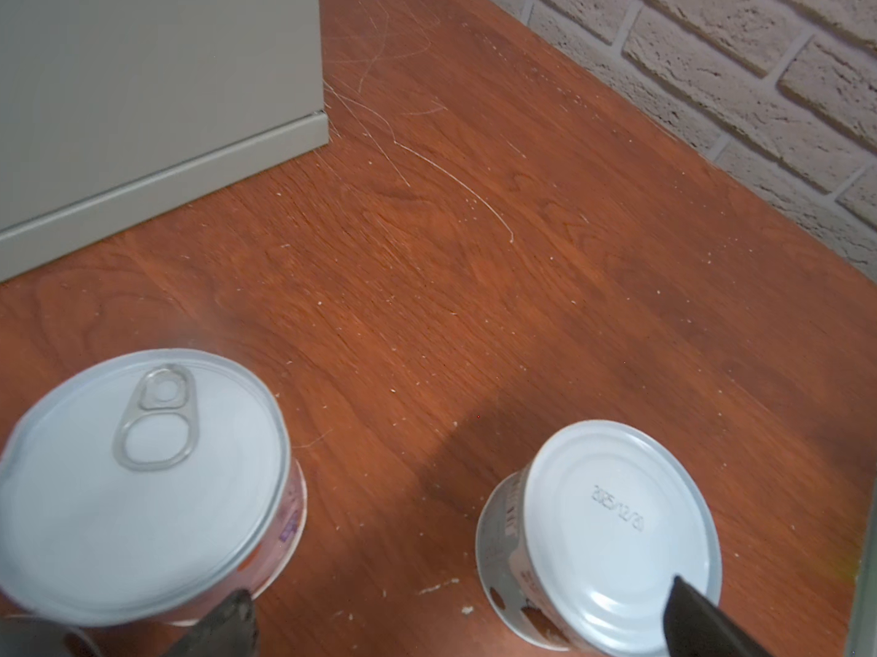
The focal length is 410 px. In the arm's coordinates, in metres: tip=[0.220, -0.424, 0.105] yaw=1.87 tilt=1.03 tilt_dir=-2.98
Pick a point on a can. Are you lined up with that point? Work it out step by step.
Can: at (142, 493)
Spot straight below the gripper: (408, 624)
Offset right in the picture ≈ -0.085 m
Offset up in the picture ≈ 0.028 m
Picture right, in the arm's axes = (cos(yaw), sin(yaw)) = (cos(1.87), sin(1.87)) = (-0.295, 0.956)
Picture up, in the arm's axes = (-sin(yaw), cos(yaw)) = (-0.956, -0.295)
Move = offset right * picture right + offset up * picture up = -0.085 * (-0.295, 0.956) + 0.028 * (-0.956, -0.295) = (-0.002, -0.090) m
New position = tip + move = (0.220, -0.424) + (-0.002, -0.090) = (0.218, -0.514) m
Distance to move = sqrt((-0.002)^2 + (-0.090)^2) = 0.090 m
Lined up (within 0.02 m)? 0.090 >= 0.02, so no
